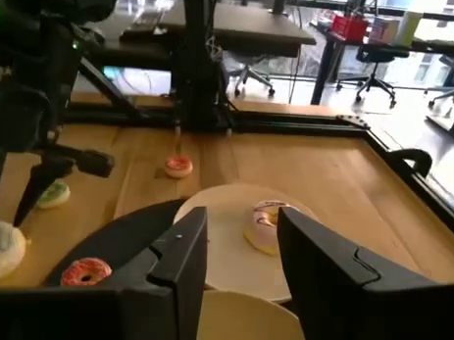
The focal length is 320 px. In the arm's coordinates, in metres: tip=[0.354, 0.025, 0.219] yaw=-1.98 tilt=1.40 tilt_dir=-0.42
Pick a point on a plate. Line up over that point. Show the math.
Plate: at (227, 244)
Going straight down, the gripper lands: below the image
Offset right in the image ≈ 0.017 m
Offset up in the image ≈ 0.214 m
Image right, in the arm's axes = (cos(yaw), sin(yaw)) = (cos(-1.98), sin(-1.98)) = (-0.398, -0.917)
Image up, in the arm's axes = (-sin(yaw), cos(yaw)) = (0.917, -0.398)
Move = offset right × image right + offset up × image up = 0.017 × (-0.398, -0.917) + 0.214 × (0.917, -0.398) = (0.189, -0.101) m
Target = tip + move = (0.354, 0.025) + (0.189, -0.101) = (0.543, -0.076) m
Length of the move = √(0.189² + (-0.101)²) = 0.214 m
Lined up to begin with (within 0.02 m)? 0.214 ≥ 0.02, so no
